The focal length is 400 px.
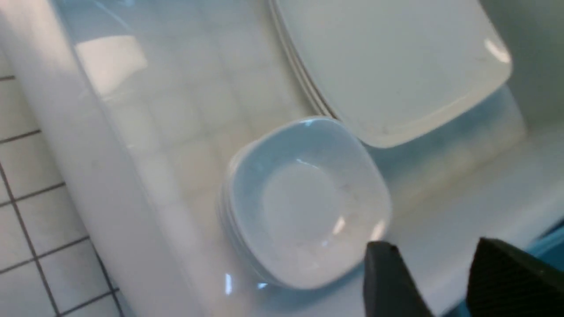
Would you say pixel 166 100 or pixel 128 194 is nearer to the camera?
pixel 128 194

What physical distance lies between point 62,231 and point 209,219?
109mm

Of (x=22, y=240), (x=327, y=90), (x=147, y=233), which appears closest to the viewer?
(x=147, y=233)

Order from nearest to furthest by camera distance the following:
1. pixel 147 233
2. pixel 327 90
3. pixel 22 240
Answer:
pixel 147 233 → pixel 22 240 → pixel 327 90

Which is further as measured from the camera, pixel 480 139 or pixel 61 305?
pixel 480 139

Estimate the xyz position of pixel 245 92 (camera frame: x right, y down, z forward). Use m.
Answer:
(-0.041, -0.068, 0.370)

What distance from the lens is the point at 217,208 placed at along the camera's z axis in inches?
12.97

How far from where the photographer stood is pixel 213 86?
35.9cm

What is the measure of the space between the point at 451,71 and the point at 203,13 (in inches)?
10.79

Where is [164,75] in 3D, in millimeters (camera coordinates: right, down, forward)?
(-108, -77, 345)

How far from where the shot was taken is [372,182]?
33.5 centimetres

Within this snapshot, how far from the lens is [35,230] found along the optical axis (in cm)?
29.7

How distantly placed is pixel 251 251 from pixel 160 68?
0.18 m

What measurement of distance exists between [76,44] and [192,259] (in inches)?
7.85

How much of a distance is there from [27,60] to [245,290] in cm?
22.6

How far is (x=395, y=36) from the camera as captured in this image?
1.467ft

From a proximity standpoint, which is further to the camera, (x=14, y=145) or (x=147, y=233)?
(x=14, y=145)

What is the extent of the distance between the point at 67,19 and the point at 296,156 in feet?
0.72

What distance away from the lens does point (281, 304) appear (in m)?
0.32

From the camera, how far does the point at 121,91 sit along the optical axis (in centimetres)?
32.9

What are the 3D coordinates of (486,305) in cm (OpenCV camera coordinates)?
(5.2, 3.7, 10.6)

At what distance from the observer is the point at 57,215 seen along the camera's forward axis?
30.4cm

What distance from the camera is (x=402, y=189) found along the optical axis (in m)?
0.42
